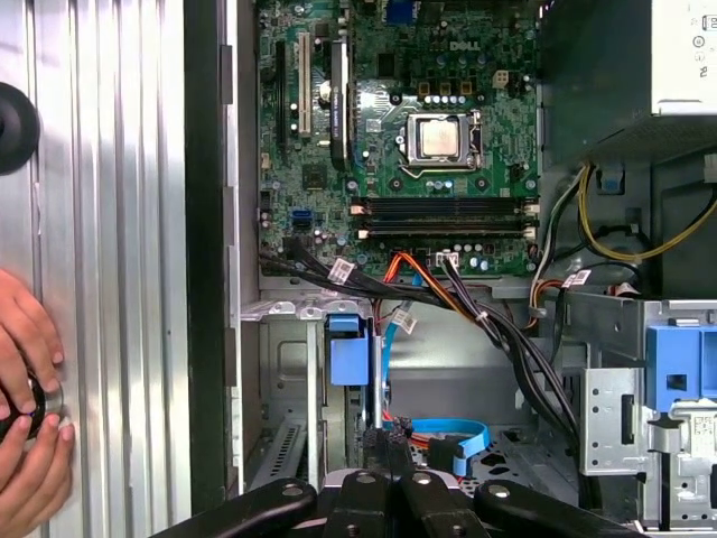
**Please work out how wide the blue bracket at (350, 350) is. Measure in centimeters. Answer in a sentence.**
The blue bracket at (350, 350) has a width of 2.2 cm.

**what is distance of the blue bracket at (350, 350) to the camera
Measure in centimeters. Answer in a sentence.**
The range from the camera to the blue bracket at (350, 350) is 25.0 cm.

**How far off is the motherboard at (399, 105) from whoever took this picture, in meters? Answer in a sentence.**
The camera is separated from the motherboard at (399, 105) by 0.385 m.

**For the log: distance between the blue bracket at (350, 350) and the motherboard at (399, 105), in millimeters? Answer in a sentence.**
Taking depth into account, the blue bracket at (350, 350) and the motherboard at (399, 105) are 236 mm apart.

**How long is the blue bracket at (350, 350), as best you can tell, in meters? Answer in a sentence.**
The estimated length of the blue bracket at (350, 350) is 0.040 m.

